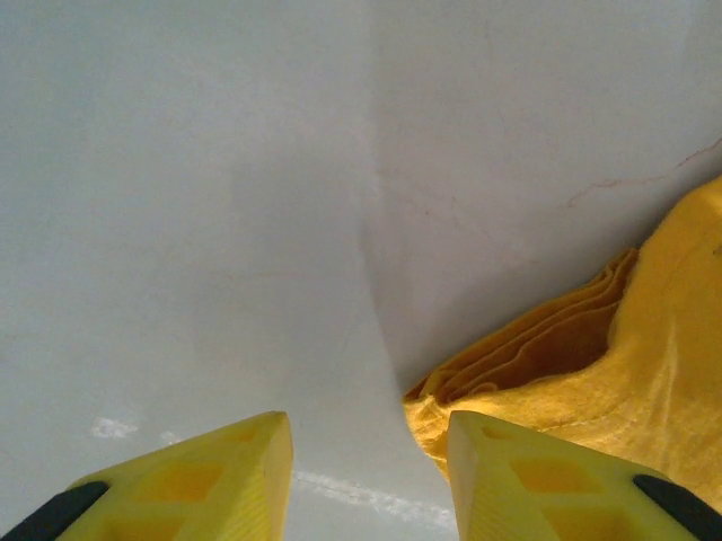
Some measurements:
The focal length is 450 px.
Need depth of the spot at (60, 424) from the camera. Roughly is fine. Write numbers in words. Answer: One hundred fifteen millimetres.
How far is the spot at (367, 335) from me, looking through this camera? Roughly is fine. Write numbers in words. Answer: One hundred twenty-four millimetres.
depth from camera for the spot at (25, 289)
Roughly is fine. Write numbers in words. Answer: One hundred eight millimetres.
The spot at (509, 85) is how far from the camera? Roughly is fine. Write numbers in words. Answer: One hundred nineteen millimetres.
Range to the spot at (157, 329)? Roughly is fine. Write numbers in words. Answer: One hundred fifteen millimetres.
